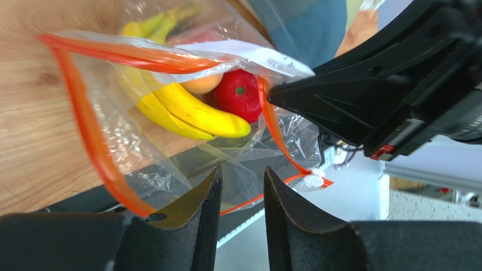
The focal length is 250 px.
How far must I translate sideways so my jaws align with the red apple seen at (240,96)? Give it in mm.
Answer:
left: 5
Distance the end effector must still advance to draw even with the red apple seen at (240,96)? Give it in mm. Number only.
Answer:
145
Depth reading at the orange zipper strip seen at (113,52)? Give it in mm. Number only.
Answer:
126
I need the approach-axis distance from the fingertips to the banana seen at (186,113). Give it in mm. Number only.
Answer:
92
